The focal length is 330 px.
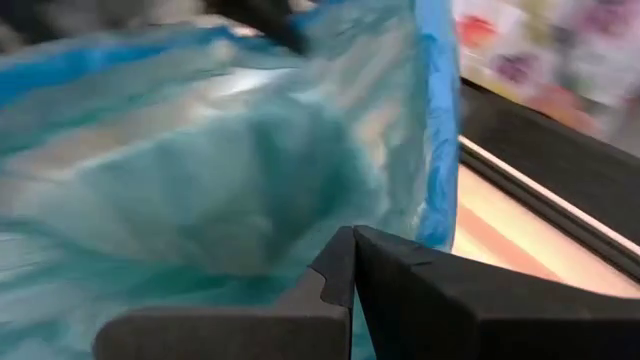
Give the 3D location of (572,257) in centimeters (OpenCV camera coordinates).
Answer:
(30.9, 9.4, 39.6)

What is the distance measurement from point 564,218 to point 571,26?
2.919 ft

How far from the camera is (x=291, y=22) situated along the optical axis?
0.22 meters

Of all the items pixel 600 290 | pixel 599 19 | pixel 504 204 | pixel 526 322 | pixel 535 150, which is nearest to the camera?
pixel 526 322

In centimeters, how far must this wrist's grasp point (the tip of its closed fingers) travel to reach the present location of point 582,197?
78.3

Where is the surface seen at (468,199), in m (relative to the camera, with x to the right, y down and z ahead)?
(0.208, 0.025, 0.458)

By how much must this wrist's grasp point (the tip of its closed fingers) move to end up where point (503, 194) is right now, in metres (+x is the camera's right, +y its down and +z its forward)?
(0.245, 0.000, 0.343)

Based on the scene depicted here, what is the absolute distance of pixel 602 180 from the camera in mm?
688

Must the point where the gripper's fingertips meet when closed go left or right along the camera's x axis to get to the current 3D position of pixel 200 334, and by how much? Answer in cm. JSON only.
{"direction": "left", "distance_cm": 2.4}

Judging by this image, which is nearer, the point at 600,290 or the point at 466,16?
the point at 600,290

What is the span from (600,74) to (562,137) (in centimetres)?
43.0

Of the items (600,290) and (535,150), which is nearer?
(600,290)

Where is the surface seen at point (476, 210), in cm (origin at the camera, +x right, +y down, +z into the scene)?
(21.4, 4.0, 44.7)

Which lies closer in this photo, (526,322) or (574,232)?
(526,322)

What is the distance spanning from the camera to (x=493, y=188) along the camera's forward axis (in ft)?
1.51

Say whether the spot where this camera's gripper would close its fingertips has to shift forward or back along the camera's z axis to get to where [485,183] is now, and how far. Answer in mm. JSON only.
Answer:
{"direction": "forward", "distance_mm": 357}

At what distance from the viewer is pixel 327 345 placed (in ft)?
0.12

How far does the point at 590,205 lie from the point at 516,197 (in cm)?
36.4

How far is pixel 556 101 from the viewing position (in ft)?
3.80

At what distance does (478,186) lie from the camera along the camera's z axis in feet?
1.53

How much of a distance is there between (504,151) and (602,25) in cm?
54.9

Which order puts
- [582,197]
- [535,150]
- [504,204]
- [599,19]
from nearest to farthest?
[504,204]
[582,197]
[535,150]
[599,19]

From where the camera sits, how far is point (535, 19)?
104.2cm

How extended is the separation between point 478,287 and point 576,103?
53.94 inches

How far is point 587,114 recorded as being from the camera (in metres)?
1.08

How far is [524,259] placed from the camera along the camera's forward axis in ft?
1.32

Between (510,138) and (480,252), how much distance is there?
48.0cm
